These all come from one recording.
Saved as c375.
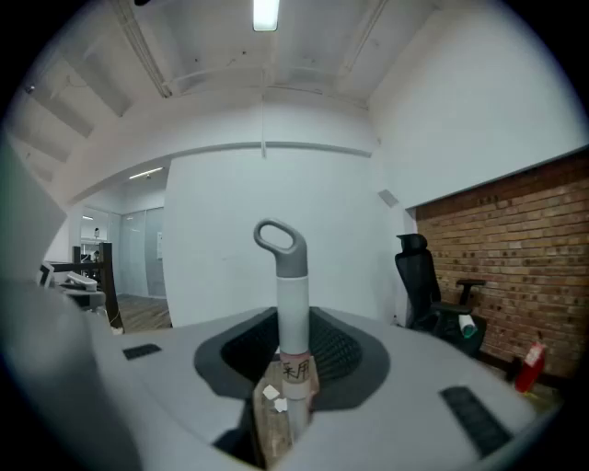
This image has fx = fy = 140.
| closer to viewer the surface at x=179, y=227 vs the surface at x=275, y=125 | surface at x=179, y=227 |
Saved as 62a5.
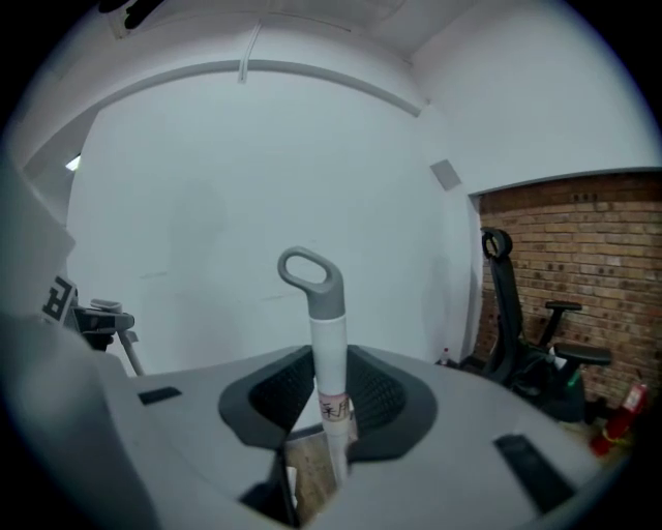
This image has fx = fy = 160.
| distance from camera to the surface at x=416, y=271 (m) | 0.9 |
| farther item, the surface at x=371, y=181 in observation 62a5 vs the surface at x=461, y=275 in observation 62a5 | surface at x=461, y=275 in observation 62a5 |
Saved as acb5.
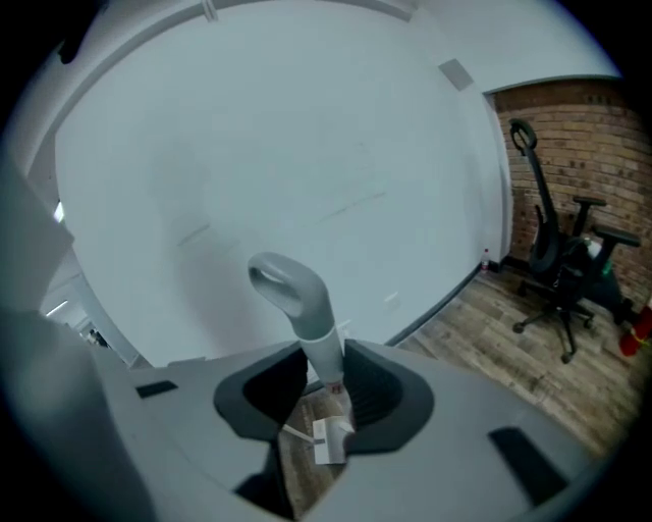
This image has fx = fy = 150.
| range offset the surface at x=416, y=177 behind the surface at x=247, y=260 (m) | 0.1 |
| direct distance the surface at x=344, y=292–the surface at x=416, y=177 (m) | 0.6 |
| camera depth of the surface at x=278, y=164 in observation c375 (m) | 1.2 |
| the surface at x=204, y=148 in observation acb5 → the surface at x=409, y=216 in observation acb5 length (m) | 0.8 |
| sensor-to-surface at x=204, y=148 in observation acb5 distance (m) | 0.3 |
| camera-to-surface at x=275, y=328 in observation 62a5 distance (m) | 0.6 |
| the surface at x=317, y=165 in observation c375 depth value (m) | 1.3 |
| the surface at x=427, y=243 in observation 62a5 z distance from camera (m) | 0.9 |
